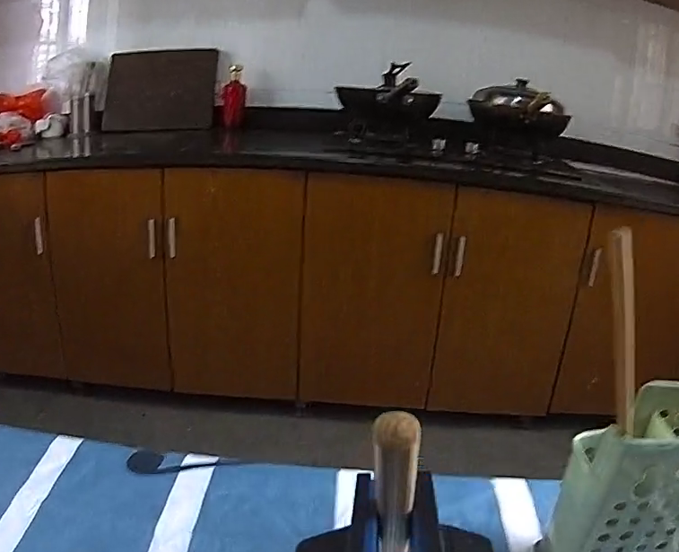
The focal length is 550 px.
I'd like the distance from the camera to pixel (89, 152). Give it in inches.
approximately 57.1 inches
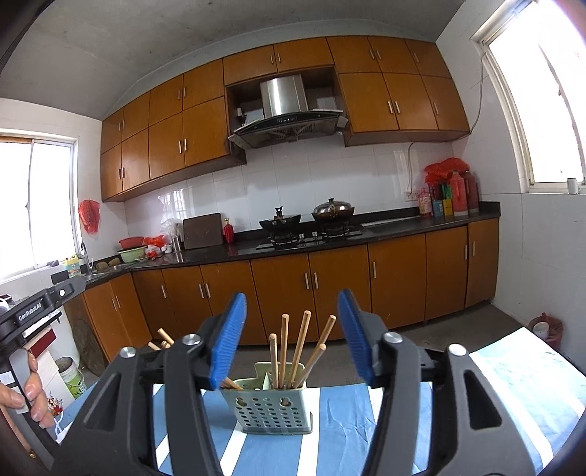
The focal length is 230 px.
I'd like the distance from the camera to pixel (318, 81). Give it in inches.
approximately 64.1 inches
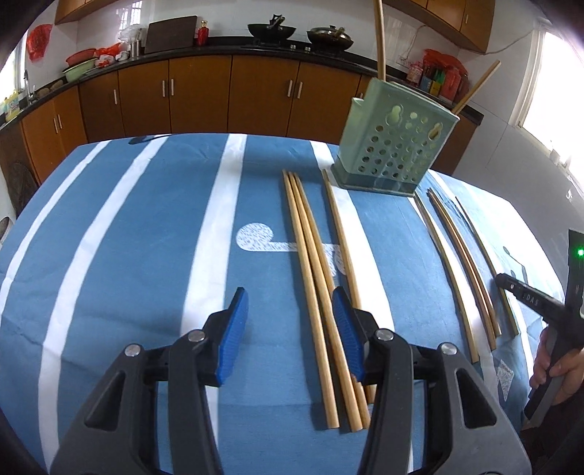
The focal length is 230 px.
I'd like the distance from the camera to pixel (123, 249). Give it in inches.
approximately 6.2 inches
